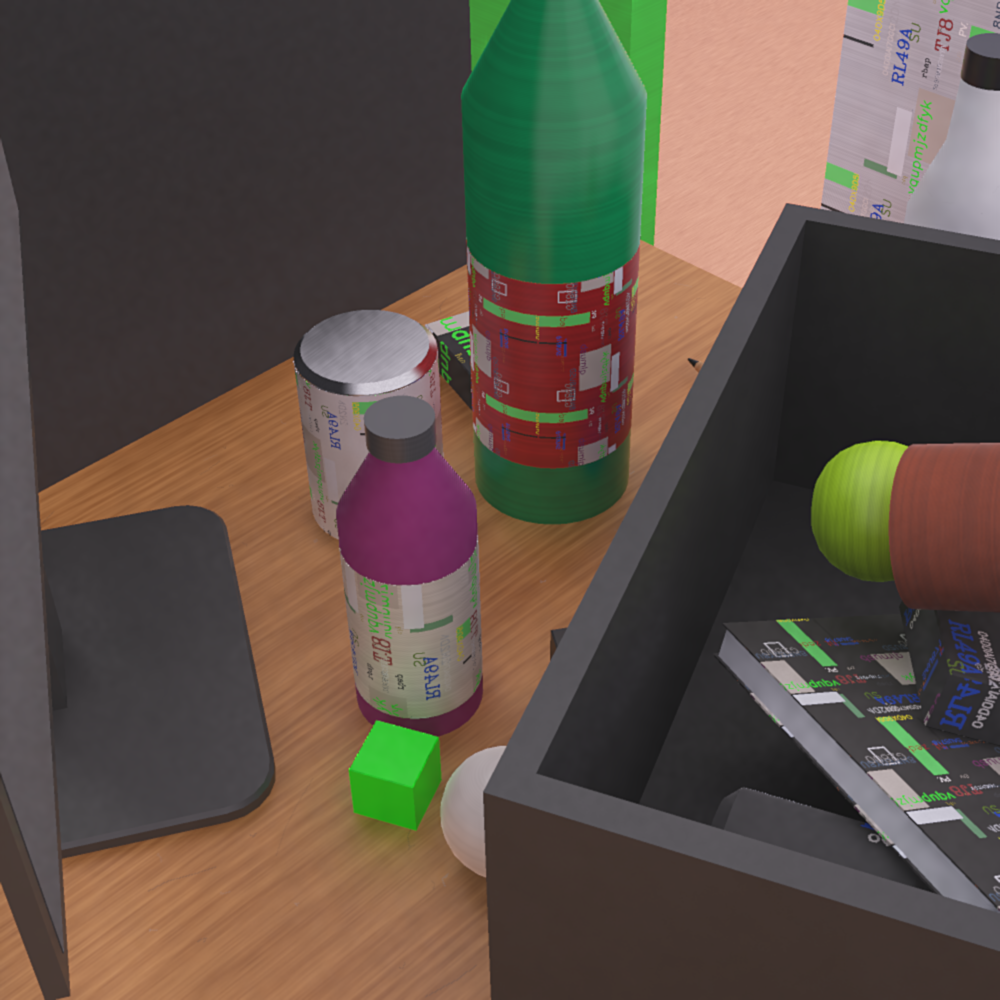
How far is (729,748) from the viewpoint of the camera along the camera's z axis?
0.720 metres

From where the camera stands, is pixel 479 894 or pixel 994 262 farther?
pixel 994 262

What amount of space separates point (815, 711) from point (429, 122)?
0.650 meters

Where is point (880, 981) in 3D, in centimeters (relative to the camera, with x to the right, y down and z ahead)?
(11.7, 14.8, 47.5)

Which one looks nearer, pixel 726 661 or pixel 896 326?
pixel 726 661

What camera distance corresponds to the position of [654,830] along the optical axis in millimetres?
479

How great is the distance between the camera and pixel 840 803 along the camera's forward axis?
695mm

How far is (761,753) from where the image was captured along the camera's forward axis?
2.354 ft

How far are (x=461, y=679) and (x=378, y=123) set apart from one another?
0.519 meters

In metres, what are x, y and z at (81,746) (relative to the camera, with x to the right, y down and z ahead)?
(-0.195, 0.115, 0.719)

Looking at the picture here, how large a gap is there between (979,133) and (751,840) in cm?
45.3

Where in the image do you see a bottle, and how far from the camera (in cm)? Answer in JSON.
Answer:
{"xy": [411, 575], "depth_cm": 66.3}

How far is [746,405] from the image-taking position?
2.366 feet

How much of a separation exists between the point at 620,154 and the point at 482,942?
1.175 ft

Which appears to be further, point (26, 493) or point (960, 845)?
point (26, 493)

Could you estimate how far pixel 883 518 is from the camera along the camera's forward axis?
2.122 feet

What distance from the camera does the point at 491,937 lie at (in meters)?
0.543

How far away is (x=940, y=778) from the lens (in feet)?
1.957
